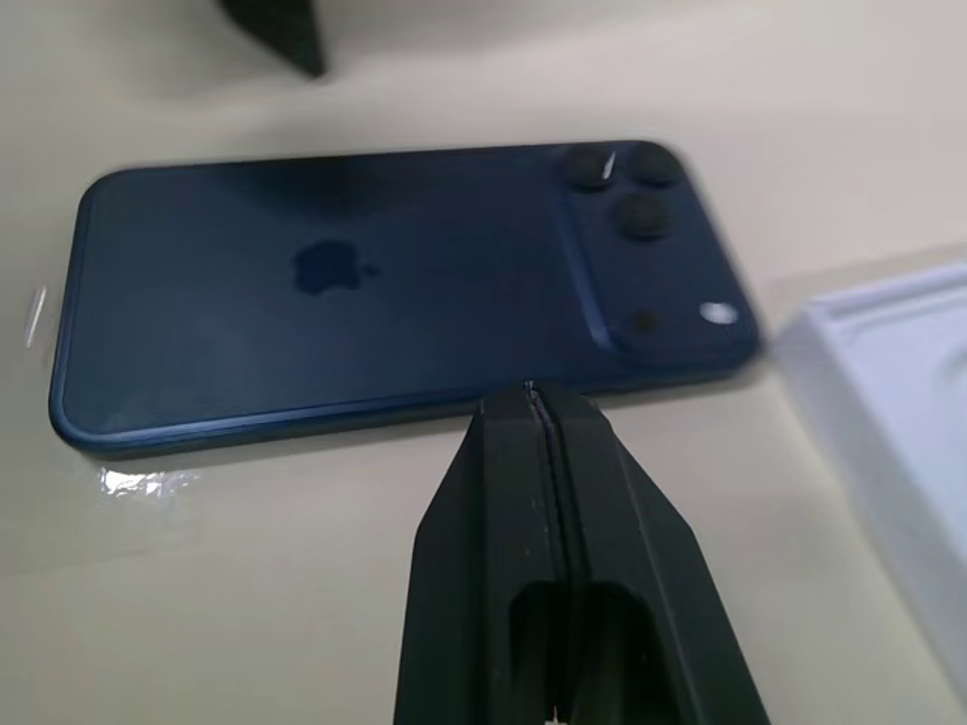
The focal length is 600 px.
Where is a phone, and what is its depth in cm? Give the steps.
Position in the image: (293, 280)
Edge pixels: (61, 321), (718, 240)
Size in pixels = sqrt((718 - 61)^2 + (321 - 240)^2) = 662 px
Physical size: about 15.4 cm
Depth = focal length * physical size / size in pixels = 600 * 15.4 / 662 = 14.0 cm
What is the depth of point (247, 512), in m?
0.12
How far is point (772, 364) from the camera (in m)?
0.14
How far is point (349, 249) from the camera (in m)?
0.14
